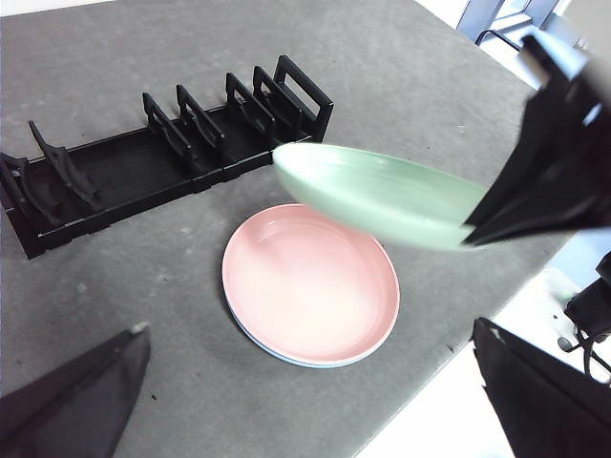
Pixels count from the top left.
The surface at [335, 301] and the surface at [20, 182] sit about 36.7 cm from each other.
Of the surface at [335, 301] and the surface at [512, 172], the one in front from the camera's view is the surface at [512, 172].
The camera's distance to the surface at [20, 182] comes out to 47.0 cm.
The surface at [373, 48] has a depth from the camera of 86.8 cm.
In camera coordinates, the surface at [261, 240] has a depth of 51.8 cm.
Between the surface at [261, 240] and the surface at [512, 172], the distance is 32.5 cm.
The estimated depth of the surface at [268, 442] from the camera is 40.0 cm.
